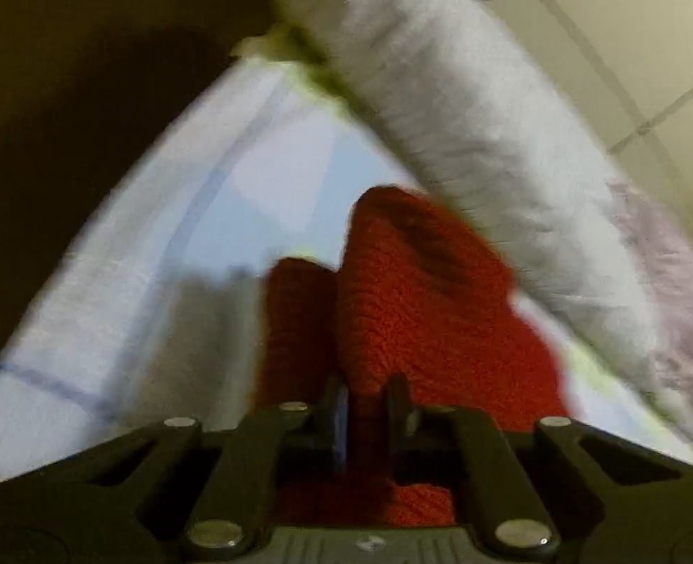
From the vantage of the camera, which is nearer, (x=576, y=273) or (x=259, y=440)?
(x=259, y=440)

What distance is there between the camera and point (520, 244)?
21.31 inches

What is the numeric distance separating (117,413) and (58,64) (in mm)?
913

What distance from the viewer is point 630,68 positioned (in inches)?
67.03

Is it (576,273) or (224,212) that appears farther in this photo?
(576,273)

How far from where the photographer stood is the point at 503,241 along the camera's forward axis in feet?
1.78

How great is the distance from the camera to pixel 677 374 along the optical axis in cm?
75.0

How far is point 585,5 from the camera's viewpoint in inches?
62.76

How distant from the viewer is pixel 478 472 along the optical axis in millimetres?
78

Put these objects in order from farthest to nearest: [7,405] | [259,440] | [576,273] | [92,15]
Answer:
1. [92,15]
2. [576,273]
3. [7,405]
4. [259,440]

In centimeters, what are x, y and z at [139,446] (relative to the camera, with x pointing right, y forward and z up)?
(-3.7, 8.6, -2.9)

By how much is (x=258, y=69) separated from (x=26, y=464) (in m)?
0.32

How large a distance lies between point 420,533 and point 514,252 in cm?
51.7

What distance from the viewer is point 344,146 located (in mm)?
407

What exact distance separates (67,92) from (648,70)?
1925mm

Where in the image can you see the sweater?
(422, 314)

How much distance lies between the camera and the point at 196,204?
0.895ft

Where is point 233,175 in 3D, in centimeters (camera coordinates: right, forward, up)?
(-6.6, 30.4, 6.2)
